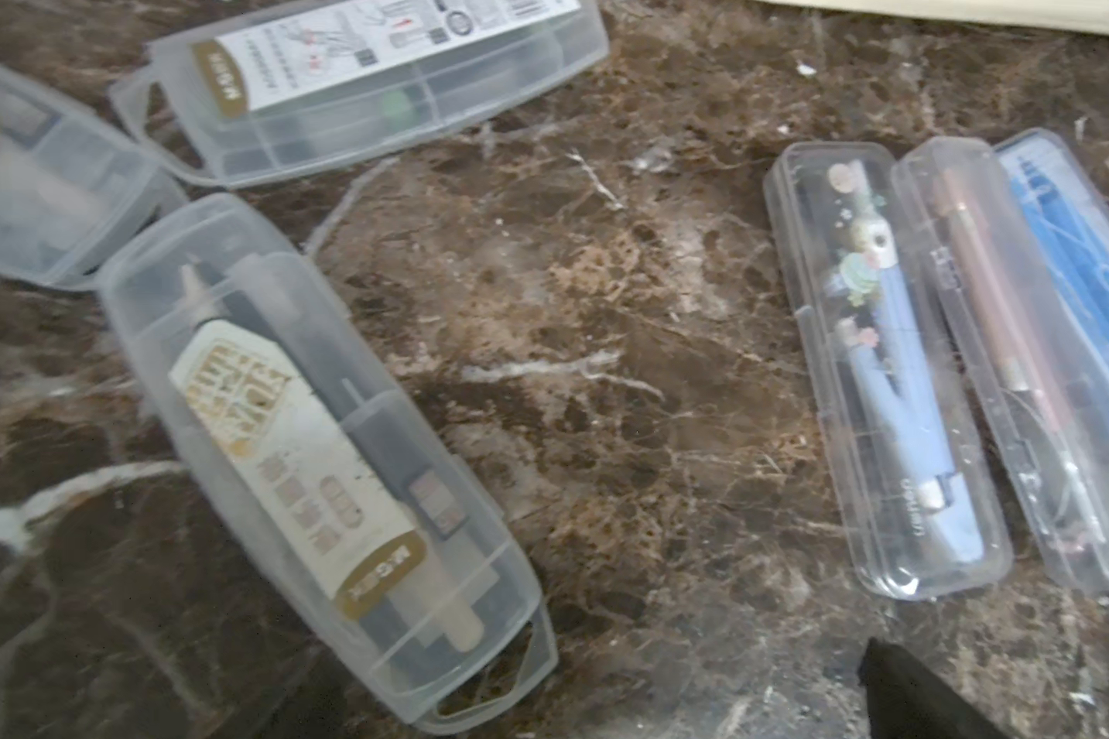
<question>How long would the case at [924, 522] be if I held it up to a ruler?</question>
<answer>roughly 137 mm</answer>
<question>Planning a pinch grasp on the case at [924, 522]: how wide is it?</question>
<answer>roughly 48 mm</answer>
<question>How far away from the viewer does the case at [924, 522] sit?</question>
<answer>roughly 151 mm</answer>
